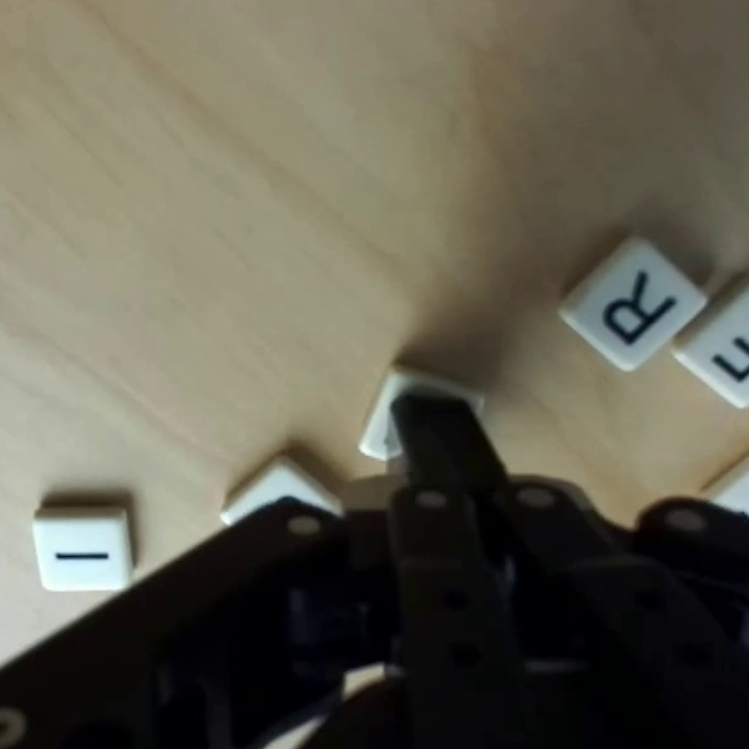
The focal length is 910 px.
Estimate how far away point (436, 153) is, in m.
0.152
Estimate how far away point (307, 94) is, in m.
0.148
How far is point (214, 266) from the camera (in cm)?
16.1
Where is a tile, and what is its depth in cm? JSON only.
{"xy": [633, 303], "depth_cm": 16.1}
